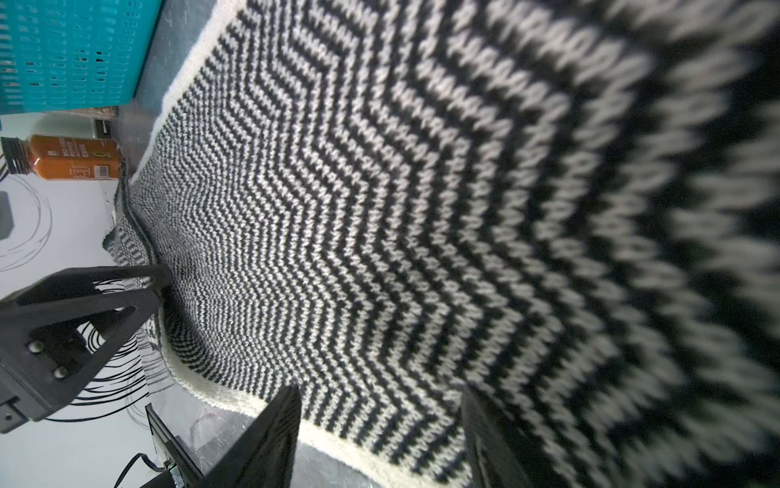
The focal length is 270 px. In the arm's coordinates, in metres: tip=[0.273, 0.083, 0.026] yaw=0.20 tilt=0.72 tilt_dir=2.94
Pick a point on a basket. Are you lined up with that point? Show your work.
Basket: at (71, 44)
Where the gripper would land if lowered straight down: (409, 375)
Gap right in the picture ≈ -0.292 m
Gap up in the picture ≈ 0.167 m
Picture right, in the arm's axes = (cos(yaw), sin(yaw)) = (cos(0.20), sin(0.20)) = (0.980, 0.199)
Picture up, in the arm's axes = (-sin(yaw), cos(yaw)) = (-0.199, 0.980)
Move = gap right * picture right + gap up * picture up = -0.292 * (0.980, 0.199) + 0.167 * (-0.199, 0.980) = (-0.319, 0.106) m
New position = tip + move = (0.273, 0.083) + (-0.319, 0.106) = (-0.046, 0.189) m
Distance to move = sqrt((-0.319)^2 + 0.106^2) = 0.336 m
Lined up (within 0.02 m)? 0.336 >= 0.02, so no
